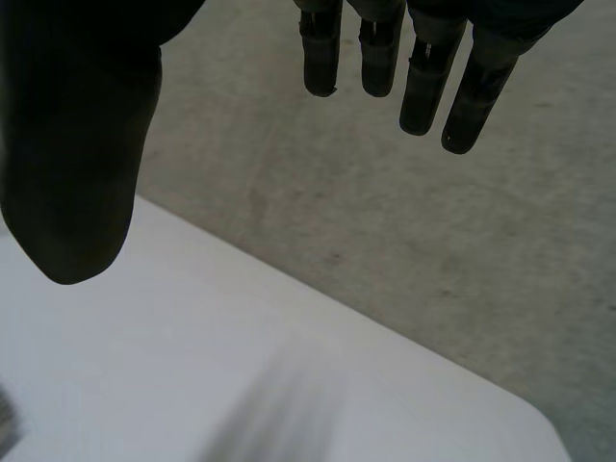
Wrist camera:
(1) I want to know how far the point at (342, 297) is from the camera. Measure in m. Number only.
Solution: 0.718
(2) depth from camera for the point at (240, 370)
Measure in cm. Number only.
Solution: 46.1
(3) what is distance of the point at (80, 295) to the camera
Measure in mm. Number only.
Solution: 469
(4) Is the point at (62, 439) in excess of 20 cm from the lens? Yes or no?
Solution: yes
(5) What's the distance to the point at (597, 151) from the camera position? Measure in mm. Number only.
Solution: 561
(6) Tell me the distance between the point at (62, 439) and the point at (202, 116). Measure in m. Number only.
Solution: 0.571
